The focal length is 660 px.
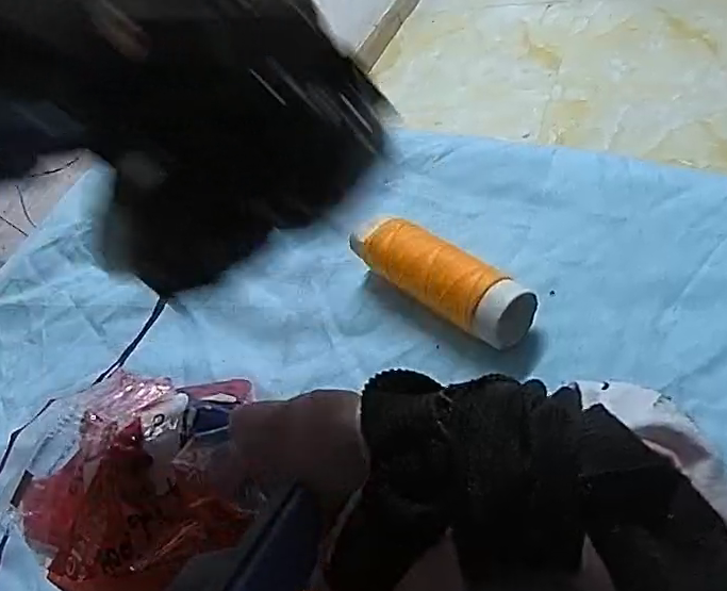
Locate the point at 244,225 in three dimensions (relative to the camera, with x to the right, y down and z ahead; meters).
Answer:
(-0.019, -0.011, 0.102)

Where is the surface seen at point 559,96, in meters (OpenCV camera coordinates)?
(0.461, -0.492, 1.497)

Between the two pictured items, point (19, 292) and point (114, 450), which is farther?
point (19, 292)

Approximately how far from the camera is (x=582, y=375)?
5.74 inches

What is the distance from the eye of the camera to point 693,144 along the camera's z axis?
4.029 ft

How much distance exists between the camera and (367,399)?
11.5 cm

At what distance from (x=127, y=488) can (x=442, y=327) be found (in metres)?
0.090

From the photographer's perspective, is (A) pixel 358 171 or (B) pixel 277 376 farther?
(B) pixel 277 376

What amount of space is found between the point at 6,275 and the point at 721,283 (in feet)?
0.974

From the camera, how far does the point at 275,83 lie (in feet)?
0.316

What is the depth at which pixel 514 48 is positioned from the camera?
5.639 ft

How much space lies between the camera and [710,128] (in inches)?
48.90

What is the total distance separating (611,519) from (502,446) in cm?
2.2

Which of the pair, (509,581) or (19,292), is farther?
(19,292)

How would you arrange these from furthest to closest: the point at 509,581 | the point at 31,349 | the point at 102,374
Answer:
1. the point at 31,349
2. the point at 102,374
3. the point at 509,581

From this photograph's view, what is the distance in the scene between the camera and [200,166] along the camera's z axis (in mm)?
100

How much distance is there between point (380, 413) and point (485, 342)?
53mm

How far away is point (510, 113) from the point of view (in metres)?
1.515

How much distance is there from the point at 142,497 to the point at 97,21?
0.284ft

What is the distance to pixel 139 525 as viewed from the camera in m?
0.118

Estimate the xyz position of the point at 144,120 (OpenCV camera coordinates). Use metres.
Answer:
(-0.035, -0.026, 0.094)

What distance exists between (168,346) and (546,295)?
122 mm

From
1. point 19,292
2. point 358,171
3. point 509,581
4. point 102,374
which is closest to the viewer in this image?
point 358,171
